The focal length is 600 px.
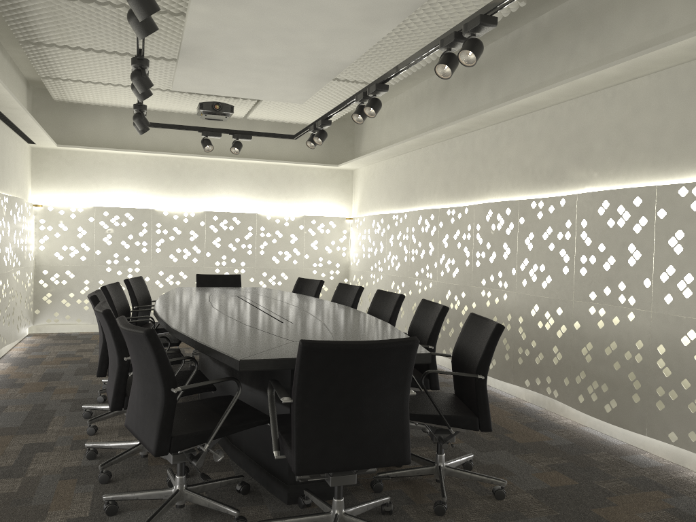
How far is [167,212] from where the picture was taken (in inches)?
271

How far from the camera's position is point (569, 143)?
3.85 metres

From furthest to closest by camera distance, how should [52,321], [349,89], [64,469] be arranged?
[52,321] > [349,89] > [64,469]

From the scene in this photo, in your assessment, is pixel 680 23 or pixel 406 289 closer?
pixel 680 23

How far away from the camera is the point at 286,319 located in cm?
321

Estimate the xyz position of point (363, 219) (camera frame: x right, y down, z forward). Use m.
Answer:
(0.19, -0.51, 7.35)

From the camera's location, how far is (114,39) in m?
4.33

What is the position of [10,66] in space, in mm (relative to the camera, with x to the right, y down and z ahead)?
(-3035, -1745, 5421)

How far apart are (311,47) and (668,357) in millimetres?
2481

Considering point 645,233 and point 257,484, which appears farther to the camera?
point 645,233

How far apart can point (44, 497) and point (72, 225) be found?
468 centimetres

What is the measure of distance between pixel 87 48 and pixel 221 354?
11.4 ft

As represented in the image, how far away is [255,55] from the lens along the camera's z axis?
11.6 feet

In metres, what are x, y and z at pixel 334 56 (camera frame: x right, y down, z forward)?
(-0.08, -1.19, 3.51)

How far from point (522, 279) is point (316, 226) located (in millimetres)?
3695

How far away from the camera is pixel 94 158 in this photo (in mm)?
6740

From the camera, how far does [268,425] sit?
2.58 meters

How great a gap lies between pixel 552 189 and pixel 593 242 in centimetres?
60

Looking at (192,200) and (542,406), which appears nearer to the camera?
(542,406)

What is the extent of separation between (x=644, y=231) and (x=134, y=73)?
9.44ft

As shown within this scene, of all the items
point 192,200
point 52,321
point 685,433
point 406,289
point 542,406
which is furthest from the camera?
point 192,200

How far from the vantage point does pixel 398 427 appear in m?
2.07

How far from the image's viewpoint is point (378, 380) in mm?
2010
